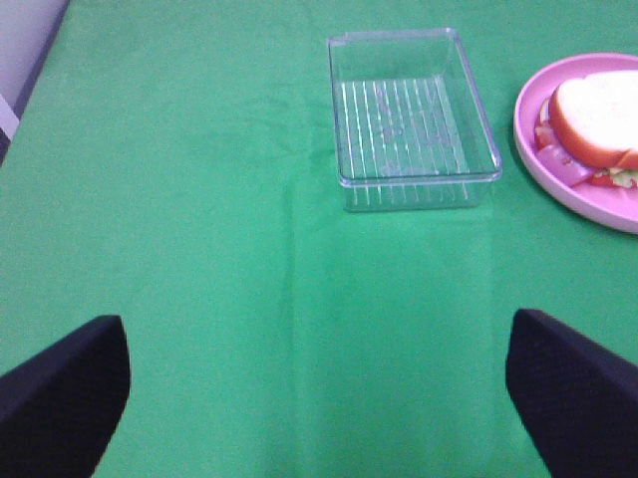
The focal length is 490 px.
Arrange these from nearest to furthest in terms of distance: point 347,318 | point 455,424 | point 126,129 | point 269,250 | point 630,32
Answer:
point 455,424, point 347,318, point 269,250, point 126,129, point 630,32

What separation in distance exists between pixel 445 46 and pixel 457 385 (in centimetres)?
33.3

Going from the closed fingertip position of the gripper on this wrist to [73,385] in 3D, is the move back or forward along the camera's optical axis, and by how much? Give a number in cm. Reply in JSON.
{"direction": "back", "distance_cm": 2.6}

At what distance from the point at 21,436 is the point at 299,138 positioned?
426 mm

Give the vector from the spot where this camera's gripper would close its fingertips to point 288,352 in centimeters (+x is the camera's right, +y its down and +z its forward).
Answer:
(-2.1, 6.8, 24.5)

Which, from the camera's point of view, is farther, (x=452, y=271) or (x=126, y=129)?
(x=126, y=129)

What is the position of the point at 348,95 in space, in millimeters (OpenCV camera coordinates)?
(33, -130, 523)

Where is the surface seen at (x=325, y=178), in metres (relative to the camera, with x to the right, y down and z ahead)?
(0.008, -0.036, 0.460)

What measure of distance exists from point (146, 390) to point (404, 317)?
196mm

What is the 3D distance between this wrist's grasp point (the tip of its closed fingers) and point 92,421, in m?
0.051

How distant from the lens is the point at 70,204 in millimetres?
449

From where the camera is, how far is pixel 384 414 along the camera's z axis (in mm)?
339

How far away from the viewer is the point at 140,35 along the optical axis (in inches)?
23.13

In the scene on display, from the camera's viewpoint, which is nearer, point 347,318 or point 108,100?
point 347,318

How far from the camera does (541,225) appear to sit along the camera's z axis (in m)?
0.425

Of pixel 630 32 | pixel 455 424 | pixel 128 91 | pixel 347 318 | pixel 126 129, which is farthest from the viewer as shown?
pixel 630 32

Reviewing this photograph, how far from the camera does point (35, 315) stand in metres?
0.388

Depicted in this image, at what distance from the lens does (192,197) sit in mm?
451

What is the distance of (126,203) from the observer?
1.469 ft

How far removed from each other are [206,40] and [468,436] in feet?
1.609

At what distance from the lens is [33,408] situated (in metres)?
0.083

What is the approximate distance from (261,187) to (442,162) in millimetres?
172

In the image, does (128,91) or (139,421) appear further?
(128,91)

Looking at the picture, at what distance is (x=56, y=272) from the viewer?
1.343 ft

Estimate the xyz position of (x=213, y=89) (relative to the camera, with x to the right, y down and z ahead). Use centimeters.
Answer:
(-11.1, -13.8, 53.2)

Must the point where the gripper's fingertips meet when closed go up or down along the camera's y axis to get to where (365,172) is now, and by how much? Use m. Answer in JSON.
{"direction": "up", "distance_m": 0.074}

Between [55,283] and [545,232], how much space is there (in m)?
0.409
